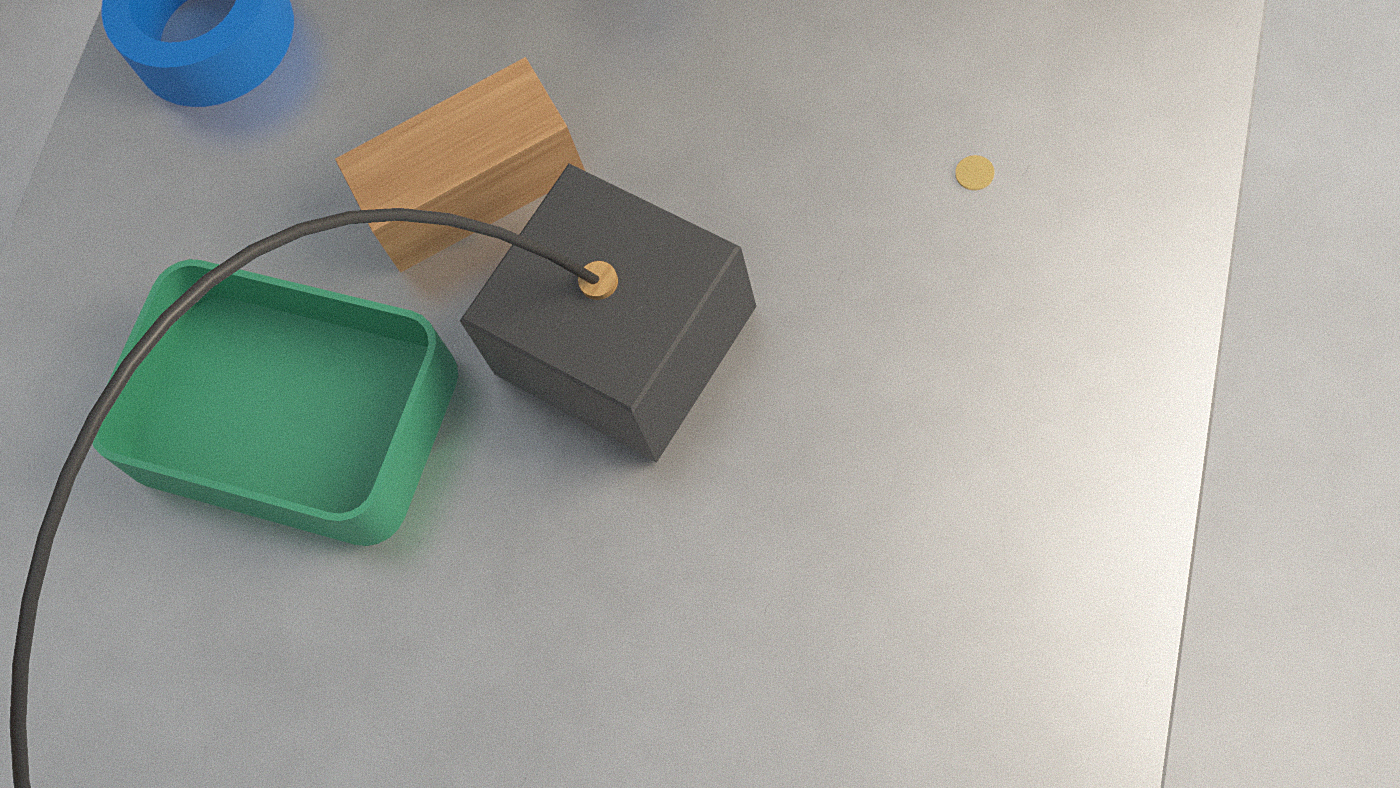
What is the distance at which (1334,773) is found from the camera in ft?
5.13

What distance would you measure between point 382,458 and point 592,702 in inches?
7.86

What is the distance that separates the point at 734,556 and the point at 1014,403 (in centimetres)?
18.4

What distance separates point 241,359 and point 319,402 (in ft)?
0.20

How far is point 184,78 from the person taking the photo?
3.612 feet

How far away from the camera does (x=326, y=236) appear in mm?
1081

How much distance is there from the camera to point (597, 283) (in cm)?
94.1

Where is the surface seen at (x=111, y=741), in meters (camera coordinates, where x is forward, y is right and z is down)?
(0.972, -0.339, 0.200)

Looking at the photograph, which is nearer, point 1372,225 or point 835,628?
point 835,628

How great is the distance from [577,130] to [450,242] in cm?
11.0

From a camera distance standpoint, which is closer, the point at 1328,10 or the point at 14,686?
the point at 14,686

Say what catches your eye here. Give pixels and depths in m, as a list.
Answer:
- coin (974, 172): 1.030 m
- block (462, 161): 1.021 m

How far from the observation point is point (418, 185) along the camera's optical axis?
1019 mm

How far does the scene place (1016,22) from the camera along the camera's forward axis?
3.505 feet

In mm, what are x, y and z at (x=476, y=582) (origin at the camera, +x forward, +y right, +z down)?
(977, -129, 109)

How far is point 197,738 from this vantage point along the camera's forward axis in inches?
38.02

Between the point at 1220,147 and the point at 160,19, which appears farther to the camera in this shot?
the point at 160,19

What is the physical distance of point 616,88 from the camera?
1.09 metres
